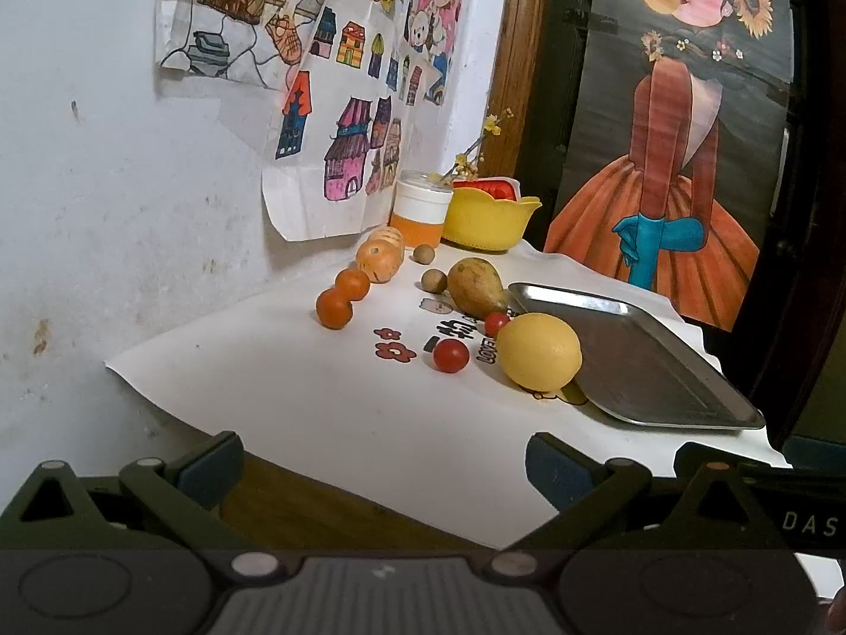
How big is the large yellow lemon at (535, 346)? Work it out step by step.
Actual span ≈ 5.9 cm
Edge pixels: (513, 318), (565, 384)
Span in pixels = sqrt((565 - 513)^2 + (384 - 318)^2) = 84 px
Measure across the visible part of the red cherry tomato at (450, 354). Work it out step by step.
Actual span ≈ 2.5 cm
Edge pixels: (437, 368), (463, 343)
Span in pixels = sqrt((463 - 437)^2 + (368 - 343)^2) = 36 px
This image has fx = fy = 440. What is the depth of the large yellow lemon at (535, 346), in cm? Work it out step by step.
Distance = focal length * actual span / span in pixels = 440 * 5.9 / 84 = 30.9 cm
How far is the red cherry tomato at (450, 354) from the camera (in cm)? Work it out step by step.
Distance = focal length * actual span / span in pixels = 440 * 2.5 / 36 = 30.6 cm
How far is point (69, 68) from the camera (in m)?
0.15
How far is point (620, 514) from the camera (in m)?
0.07
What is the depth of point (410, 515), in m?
0.18
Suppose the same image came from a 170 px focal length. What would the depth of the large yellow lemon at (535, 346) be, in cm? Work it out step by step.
Distance = focal length * actual span / span in pixels = 170 * 5.9 / 84 = 11.9 cm
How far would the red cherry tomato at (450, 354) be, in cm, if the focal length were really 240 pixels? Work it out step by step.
Distance = focal length * actual span / span in pixels = 240 * 2.5 / 36 = 16.7 cm
